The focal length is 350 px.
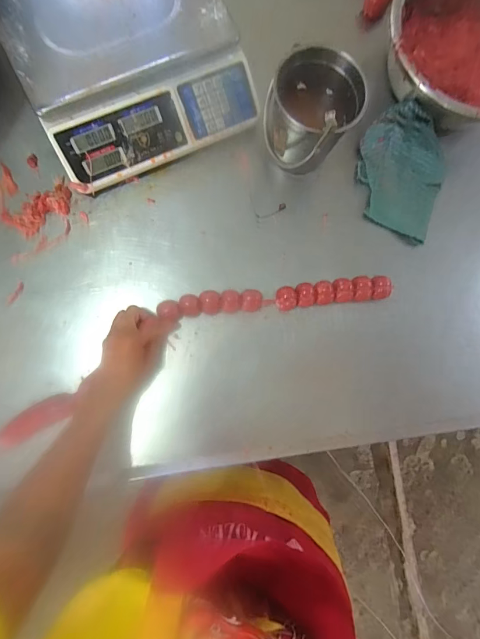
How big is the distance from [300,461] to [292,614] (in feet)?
3.533

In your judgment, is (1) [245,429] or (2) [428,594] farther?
(2) [428,594]

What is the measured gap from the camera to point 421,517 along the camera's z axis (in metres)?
1.395

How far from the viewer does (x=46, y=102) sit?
0.498 meters

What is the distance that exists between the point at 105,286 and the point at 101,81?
0.294m

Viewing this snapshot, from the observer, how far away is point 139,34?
50.9cm

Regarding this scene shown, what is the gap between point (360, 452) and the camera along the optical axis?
1394mm

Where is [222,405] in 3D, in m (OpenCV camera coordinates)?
(-0.029, 0.139, 0.566)

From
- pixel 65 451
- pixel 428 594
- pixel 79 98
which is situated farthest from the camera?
pixel 428 594

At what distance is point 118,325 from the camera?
513 mm

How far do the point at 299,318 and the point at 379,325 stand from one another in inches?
5.80

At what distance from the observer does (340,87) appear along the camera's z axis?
0.541 meters

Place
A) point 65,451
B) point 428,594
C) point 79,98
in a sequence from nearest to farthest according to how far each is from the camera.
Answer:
point 65,451 < point 79,98 < point 428,594

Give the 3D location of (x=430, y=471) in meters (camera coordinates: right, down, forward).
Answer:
(0.773, 0.615, 1.419)

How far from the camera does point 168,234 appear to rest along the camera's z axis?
588 mm

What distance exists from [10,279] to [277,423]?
1.580 feet

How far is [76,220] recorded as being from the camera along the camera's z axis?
1.871 ft

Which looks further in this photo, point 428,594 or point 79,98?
point 428,594

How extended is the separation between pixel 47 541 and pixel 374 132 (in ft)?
2.401

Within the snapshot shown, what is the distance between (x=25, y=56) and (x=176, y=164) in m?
0.243

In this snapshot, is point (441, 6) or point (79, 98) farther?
point (441, 6)

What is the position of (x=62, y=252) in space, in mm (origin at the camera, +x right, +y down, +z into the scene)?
(-287, -109, 566)

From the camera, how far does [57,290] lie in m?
0.556
